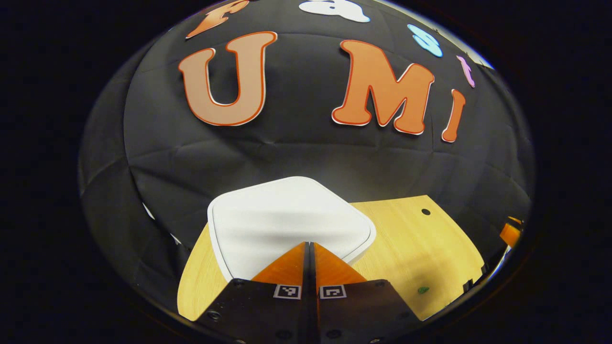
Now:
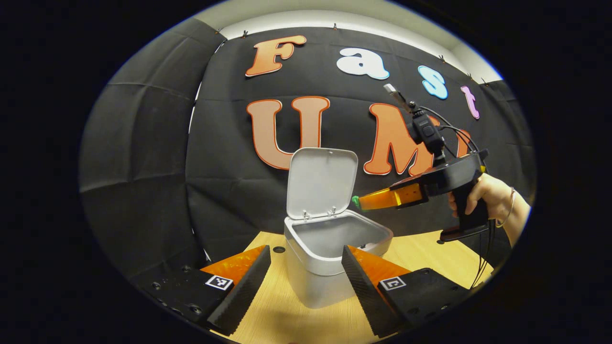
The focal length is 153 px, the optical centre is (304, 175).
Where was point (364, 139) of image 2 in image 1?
[331, 78]
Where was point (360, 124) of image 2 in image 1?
[327, 60]
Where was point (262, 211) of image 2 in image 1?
[213, 180]
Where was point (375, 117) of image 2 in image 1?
[348, 54]
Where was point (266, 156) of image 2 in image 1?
[202, 114]
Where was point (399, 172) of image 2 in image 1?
[382, 123]
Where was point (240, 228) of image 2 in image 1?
[197, 202]
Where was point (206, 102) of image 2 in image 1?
[141, 75]
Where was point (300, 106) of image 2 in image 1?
[236, 46]
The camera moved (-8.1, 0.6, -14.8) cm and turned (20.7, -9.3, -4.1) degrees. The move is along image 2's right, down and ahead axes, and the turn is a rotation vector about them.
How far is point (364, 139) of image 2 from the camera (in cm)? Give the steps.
Match in image 1: (331, 78)
Lens distortion: too large to triangulate
Estimated depth ≈ 53.2 cm
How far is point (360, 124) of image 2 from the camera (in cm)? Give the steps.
Match in image 1: (327, 60)
Lens distortion: too large to triangulate
Estimated depth ≈ 52.1 cm
